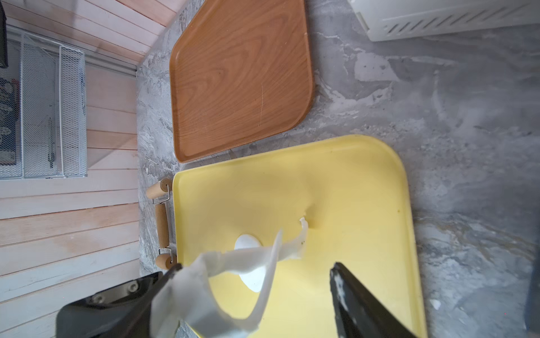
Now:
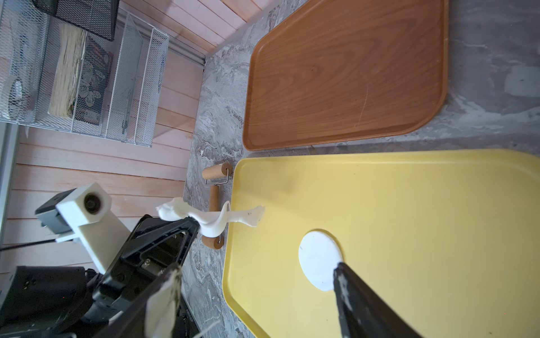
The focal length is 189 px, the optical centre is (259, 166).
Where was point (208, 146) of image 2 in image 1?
[151, 163]
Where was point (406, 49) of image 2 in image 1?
[284, 44]
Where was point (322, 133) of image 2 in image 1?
[236, 136]
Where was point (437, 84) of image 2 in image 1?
[309, 77]
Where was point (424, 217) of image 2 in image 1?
[317, 206]
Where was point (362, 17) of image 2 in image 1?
[250, 15]
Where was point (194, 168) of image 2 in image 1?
[143, 188]
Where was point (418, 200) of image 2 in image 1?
[311, 191]
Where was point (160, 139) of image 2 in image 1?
[102, 164]
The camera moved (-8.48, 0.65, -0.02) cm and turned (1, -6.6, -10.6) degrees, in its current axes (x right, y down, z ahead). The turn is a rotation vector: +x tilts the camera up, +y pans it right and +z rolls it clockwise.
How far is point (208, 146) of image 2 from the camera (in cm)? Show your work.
Same point in image 1: (151, 163)
Lens distortion: small
Without the rotation = (151, 163) rotated by (-1, 6.6, 10.6) degrees = (180, 150)
Shift in x = 180 - 208 = -28 px
Pixels from centre = 180 - 259 = -79 px
Depth = (focal length * move right - pixels from centre * move ahead) / shift = (189 * (-8.48) - (-79) * (-0.02)) / (-28) = (-1602.72 - 1.58) / (-28) = -1604.3 / (-28) = 57.3 cm
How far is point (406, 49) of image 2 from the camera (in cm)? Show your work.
Same point in image 1: (284, 44)
Lens distortion: small, but non-square pixels can throw off triangulation
Depth by eye ≈ 20.1 cm
